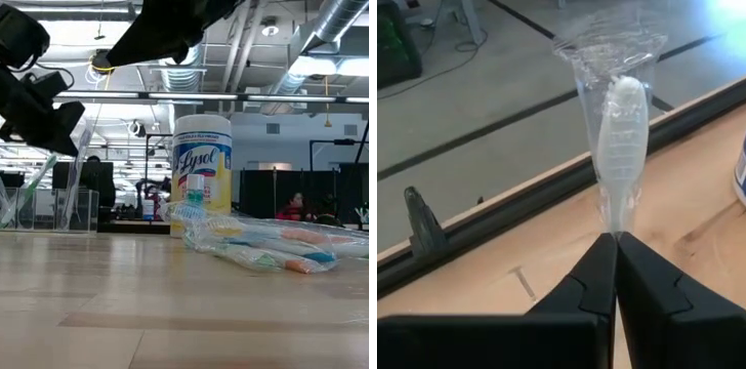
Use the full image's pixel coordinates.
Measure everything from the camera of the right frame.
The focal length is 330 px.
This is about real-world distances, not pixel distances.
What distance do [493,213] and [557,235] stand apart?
58mm

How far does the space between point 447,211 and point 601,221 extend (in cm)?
141.3

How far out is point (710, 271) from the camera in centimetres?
24.4

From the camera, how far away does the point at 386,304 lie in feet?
0.87

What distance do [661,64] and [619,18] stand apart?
872 millimetres

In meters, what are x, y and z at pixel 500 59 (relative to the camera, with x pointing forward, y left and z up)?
(2.645, 0.470, 0.975)

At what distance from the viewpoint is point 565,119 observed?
78.00 inches

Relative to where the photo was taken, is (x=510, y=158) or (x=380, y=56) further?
(x=380, y=56)

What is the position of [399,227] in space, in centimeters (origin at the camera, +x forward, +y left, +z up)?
(155.7, 73.2, -19.8)

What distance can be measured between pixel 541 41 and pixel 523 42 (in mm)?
158

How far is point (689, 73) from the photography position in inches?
84.72

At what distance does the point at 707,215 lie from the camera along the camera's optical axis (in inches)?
11.05

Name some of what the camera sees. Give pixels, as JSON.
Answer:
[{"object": "white toothbrush", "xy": [618, 123]}]

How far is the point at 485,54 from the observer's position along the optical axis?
2738 millimetres

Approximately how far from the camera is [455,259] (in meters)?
0.29

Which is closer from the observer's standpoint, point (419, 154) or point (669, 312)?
point (669, 312)

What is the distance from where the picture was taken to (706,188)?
0.988ft

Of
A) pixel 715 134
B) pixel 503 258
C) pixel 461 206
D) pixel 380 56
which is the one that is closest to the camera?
pixel 503 258
